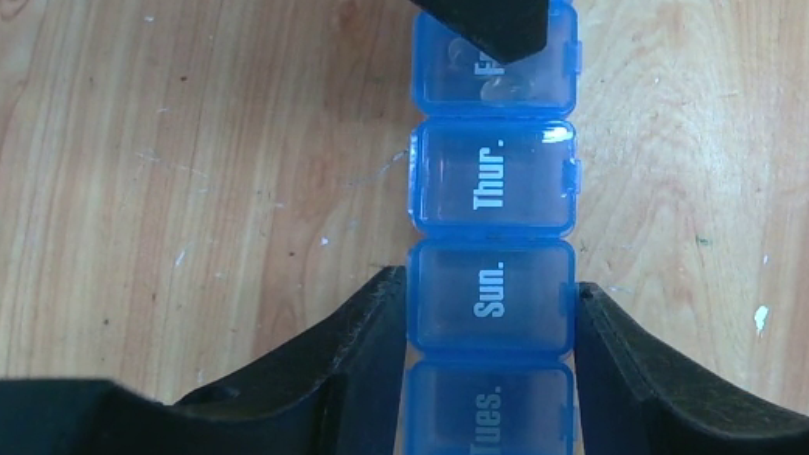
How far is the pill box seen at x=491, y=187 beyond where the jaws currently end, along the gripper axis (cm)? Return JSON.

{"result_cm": 1.3}

